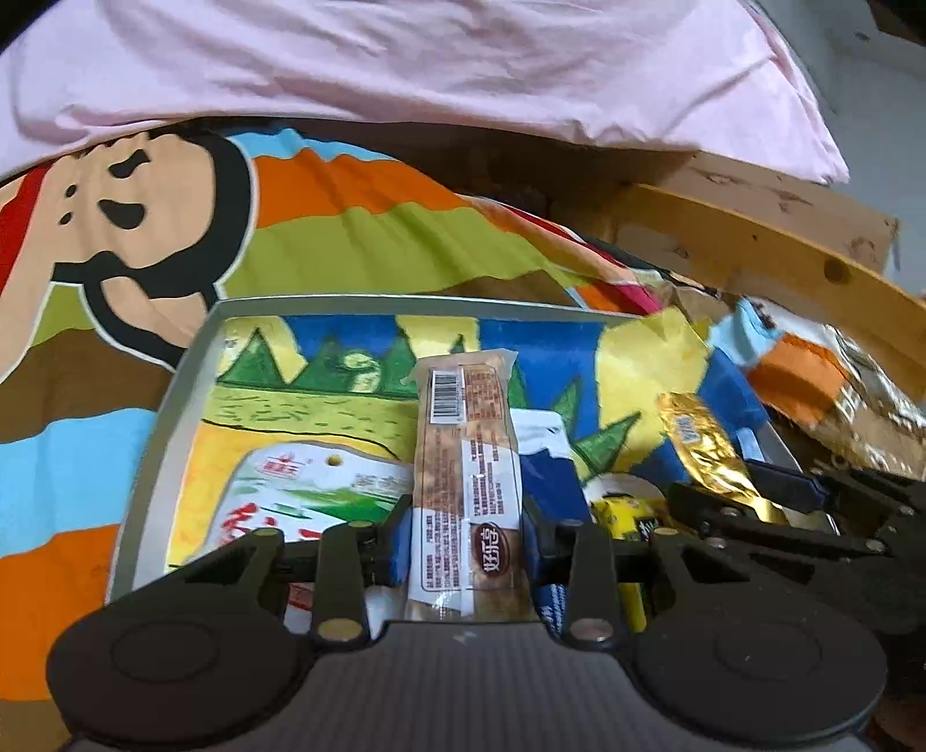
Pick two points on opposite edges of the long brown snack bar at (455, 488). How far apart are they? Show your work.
True span ≈ 3.6 cm
Edge pixels: (413, 492), (521, 484)
Span in the image = √((521 - 413)² + (492 - 484)²) = 108 px
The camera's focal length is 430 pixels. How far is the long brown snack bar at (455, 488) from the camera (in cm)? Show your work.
Distance from the camera = focal length · true span / span in the image = 430 · 3.6 / 108 = 14.3 cm
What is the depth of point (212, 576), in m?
0.074
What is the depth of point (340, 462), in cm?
19.0
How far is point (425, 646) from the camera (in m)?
0.056
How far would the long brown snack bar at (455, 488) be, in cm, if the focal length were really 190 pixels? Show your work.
Distance from the camera = focal length · true span / span in the image = 190 · 3.6 / 108 = 6.3 cm
